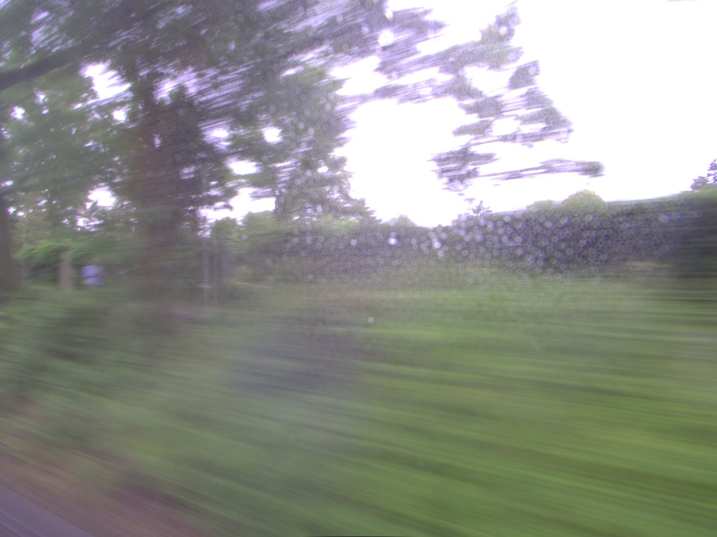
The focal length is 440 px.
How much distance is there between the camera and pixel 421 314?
7.38 ft

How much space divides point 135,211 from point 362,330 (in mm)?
3417

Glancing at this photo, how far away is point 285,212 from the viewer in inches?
679

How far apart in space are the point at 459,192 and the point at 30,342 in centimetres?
1065

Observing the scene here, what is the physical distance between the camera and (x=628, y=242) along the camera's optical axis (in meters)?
8.93

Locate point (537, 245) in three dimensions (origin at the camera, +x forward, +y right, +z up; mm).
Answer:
(9349, 3781, 456)

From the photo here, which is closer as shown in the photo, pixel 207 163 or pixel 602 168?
pixel 207 163

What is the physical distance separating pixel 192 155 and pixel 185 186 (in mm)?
425

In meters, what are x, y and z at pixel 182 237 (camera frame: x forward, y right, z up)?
(4.83, -1.94, 0.32)

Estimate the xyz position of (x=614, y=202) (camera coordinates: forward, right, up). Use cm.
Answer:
(891, 515, 127)

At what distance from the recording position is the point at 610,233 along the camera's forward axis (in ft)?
28.3

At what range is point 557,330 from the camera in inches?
89.4

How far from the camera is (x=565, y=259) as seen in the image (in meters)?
9.04

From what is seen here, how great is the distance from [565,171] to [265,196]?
9826mm

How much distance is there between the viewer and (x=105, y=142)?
4.35m

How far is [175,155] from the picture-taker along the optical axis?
414 centimetres

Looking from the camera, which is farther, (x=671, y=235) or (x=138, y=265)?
(x=671, y=235)

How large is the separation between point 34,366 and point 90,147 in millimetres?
2188

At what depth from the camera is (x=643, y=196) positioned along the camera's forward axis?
30.1 ft

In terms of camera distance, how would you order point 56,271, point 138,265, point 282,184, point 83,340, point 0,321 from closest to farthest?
point 83,340 → point 138,265 → point 0,321 → point 282,184 → point 56,271

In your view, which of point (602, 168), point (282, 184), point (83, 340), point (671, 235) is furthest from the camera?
point (282, 184)

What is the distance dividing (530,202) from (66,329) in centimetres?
903
